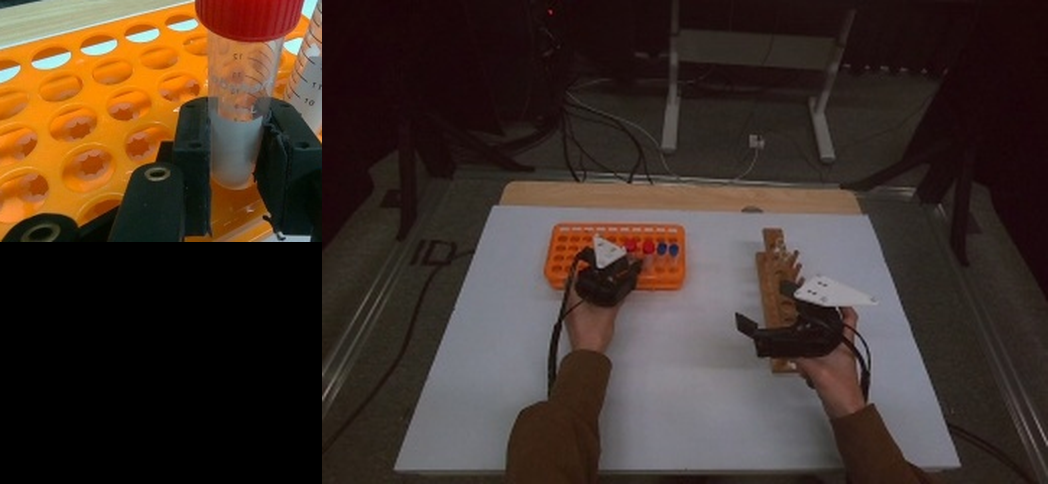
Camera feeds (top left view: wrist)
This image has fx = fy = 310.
How far apart are the orange tube rack at [7, 131] and the spot at [253, 84] in real space, point to point? A rough figure will do.

0.10 metres

Distance from the spot at [169, 180] to the spot at [96, 149]? A rough figure will do.

0.06 metres

Is the orange tube rack at [7, 131] less than 0.3 metres out from the lens? Return a boolean.

true

Verify: the spot at [96, 149] has smaller depth from the camera than the spot at [179, 192]. Return a boolean.

false

How far is the spot at [177, 83] from me, looking through this camera? A rough figure will do.

0.14 metres

Could you estimate how far the spot at [65, 35] is from the camera? A rough figure will do.

0.16 metres

